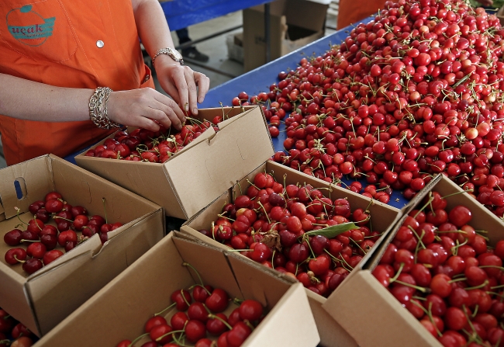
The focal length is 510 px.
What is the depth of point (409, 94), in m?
0.938
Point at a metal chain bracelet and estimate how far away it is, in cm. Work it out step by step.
Position in the image: (101, 109)
Edges: (98, 87), (104, 128)
Size in pixels = sqrt((104 - 98)^2 + (128 - 87)^2) = 41 px
True size: about 6.8 cm
Depth = focal length * true size / size in pixels = 510 * 6.8 / 41 = 84.6 cm
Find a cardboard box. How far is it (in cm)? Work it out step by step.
Position in the image: (195, 164)
Edges: (101, 176), (270, 139)
Size in pixels = sqrt((270 - 101)^2 + (176 - 139)^2) = 173 px
True size: about 26.0 cm
Depth = focal length * true size / size in pixels = 510 * 26.0 / 173 = 76.6 cm
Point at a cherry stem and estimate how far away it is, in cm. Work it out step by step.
Position in the image: (468, 318)
Edges: (462, 304), (476, 334)
Size in pixels = sqrt((476 - 462)^2 + (334 - 304)^2) = 33 px
True size: about 3.8 cm
Depth = focal length * true size / size in pixels = 510 * 3.8 / 33 = 58.7 cm
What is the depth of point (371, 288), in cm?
56.7
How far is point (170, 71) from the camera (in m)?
0.937
